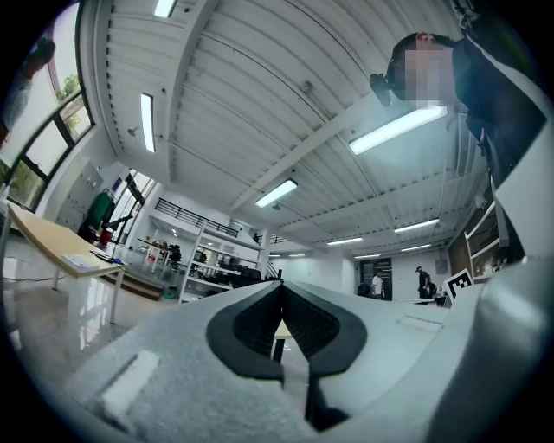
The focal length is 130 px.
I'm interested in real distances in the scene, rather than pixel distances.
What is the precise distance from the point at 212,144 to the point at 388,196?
3.527m

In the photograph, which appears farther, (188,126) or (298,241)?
(298,241)

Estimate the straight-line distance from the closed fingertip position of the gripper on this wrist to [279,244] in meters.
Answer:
5.466

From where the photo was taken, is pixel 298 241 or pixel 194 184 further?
pixel 298 241

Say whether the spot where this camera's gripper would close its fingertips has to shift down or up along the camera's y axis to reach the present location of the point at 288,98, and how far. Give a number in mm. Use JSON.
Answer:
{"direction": "up", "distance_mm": 1491}

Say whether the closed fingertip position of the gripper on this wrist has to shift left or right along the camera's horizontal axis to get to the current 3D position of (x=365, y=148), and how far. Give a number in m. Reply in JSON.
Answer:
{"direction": "right", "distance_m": 0.997}

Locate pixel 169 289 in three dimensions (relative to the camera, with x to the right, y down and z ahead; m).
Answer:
(-2.589, 1.667, 2.368)

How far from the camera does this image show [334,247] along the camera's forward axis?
4.700 m

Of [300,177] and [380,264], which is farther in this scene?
[380,264]

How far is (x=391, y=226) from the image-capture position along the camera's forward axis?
3.380 m

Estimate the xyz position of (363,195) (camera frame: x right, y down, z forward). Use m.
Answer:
(1.861, -0.513, 2.529)

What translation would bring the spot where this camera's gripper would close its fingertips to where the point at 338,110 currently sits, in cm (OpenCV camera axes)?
(72.5, -137.7, 111.8)

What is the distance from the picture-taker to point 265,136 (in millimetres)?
1758

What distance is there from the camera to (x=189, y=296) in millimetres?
2427

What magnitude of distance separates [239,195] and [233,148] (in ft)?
4.990

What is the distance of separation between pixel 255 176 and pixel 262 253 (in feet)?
7.906

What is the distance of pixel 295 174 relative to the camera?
7.808 feet

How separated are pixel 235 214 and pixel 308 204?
229.6cm

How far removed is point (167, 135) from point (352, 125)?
9.301 ft

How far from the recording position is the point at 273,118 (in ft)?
4.916

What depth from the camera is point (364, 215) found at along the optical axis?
3162mm

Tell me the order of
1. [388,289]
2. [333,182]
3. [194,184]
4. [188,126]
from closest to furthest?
[188,126], [333,182], [194,184], [388,289]

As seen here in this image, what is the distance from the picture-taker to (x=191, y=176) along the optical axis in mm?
2892

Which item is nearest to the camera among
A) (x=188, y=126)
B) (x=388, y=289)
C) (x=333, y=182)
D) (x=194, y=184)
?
(x=188, y=126)

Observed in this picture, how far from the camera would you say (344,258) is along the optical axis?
4464mm

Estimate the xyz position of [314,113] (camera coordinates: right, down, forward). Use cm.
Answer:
(45.4, -131.9, 134.0)

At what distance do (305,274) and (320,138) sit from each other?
189.33 inches
